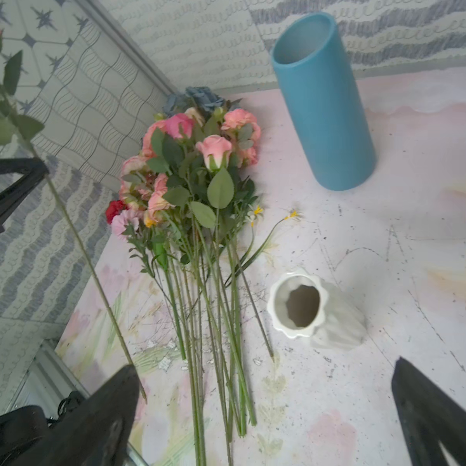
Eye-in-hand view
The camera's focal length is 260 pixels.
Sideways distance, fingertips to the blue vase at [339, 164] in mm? 104 millimeters right.
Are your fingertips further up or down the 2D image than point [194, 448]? Up.
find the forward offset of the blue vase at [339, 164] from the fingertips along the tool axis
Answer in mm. 299 millimeters.
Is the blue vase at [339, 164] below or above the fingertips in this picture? Above.
